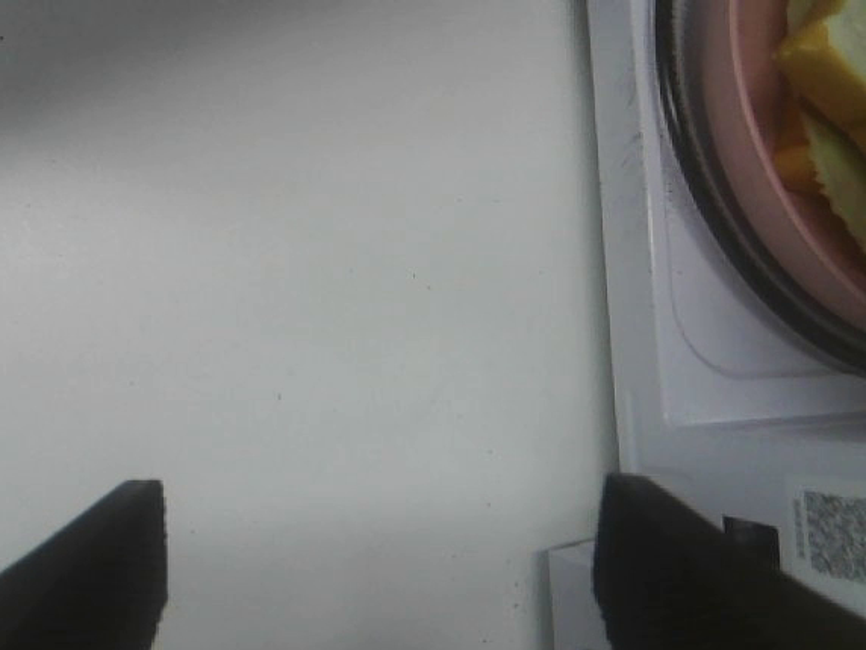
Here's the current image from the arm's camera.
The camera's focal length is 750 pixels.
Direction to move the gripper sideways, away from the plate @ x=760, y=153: left.
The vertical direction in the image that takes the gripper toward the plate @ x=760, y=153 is up.
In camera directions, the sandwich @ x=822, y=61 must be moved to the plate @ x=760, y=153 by 1.7 centimetres to the left, 2.9 centimetres down and 0.6 centimetres forward.
